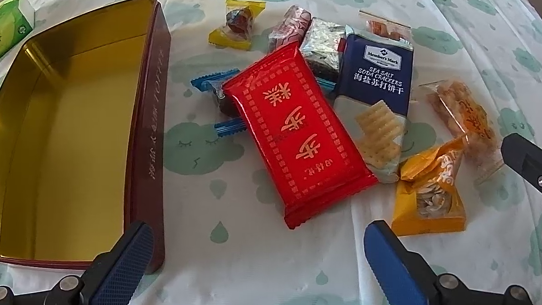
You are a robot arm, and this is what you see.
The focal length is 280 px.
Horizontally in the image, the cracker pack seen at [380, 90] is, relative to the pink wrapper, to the right.
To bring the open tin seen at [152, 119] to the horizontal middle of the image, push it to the right.
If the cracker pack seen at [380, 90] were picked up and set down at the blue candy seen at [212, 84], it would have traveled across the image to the left.
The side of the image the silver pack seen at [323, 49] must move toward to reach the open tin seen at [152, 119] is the left.
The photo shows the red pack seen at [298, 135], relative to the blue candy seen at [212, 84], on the right.
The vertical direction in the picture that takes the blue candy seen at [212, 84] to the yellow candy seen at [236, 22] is up.
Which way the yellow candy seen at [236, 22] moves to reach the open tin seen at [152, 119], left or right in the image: left.
